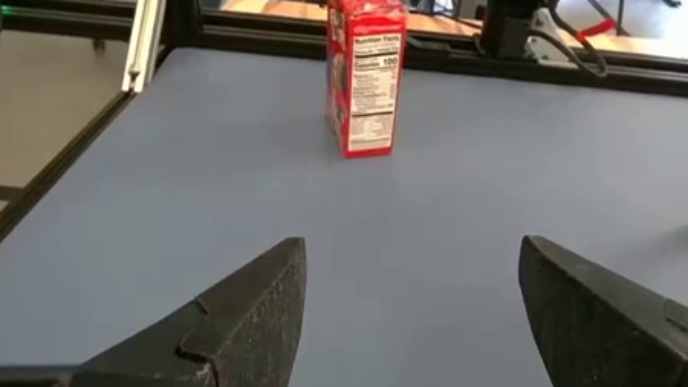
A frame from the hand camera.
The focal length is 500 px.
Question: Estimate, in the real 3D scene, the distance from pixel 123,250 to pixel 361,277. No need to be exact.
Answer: Straight line: 15 centimeters.

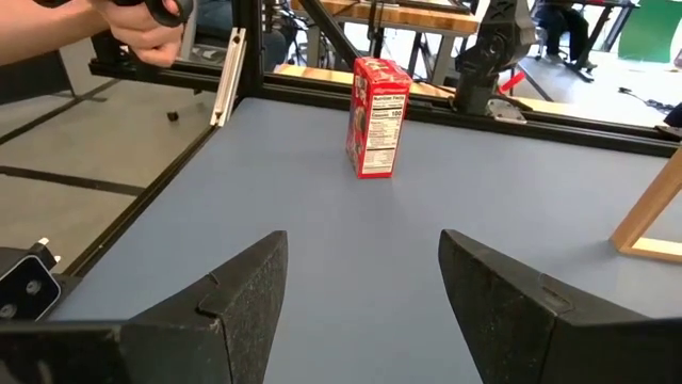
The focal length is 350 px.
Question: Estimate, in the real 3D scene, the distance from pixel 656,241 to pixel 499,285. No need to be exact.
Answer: Straight line: 41 centimeters.

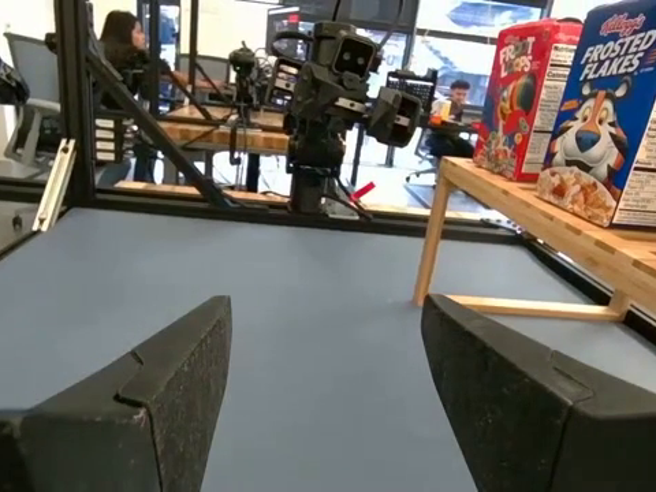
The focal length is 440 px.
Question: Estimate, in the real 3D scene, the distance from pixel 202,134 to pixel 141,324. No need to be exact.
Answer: Straight line: 135 centimeters.

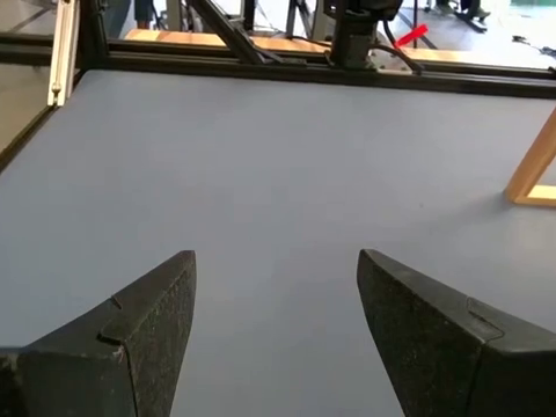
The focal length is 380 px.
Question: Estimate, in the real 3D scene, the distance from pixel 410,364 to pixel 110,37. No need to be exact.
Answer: Straight line: 61 centimeters.

